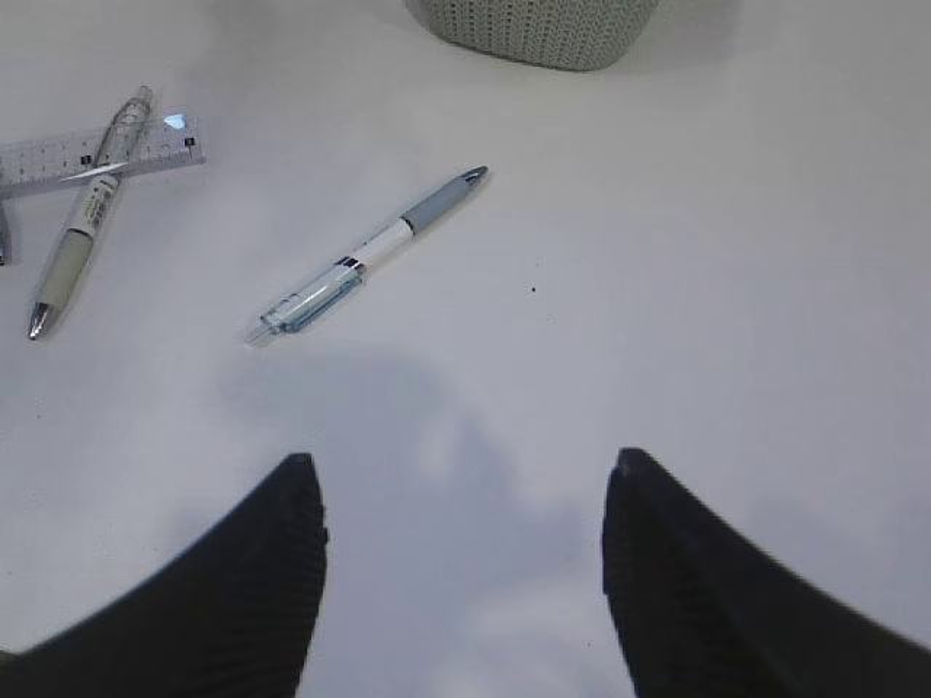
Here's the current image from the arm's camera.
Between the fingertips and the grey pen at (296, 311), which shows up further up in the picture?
the grey pen at (296, 311)
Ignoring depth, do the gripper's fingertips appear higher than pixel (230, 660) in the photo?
yep
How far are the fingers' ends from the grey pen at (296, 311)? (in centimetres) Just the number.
22.2
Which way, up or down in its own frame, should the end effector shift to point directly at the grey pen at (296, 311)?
down
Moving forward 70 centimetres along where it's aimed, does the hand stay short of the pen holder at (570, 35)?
nope
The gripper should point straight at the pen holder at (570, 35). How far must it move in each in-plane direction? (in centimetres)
right by 6.4, up by 5.4
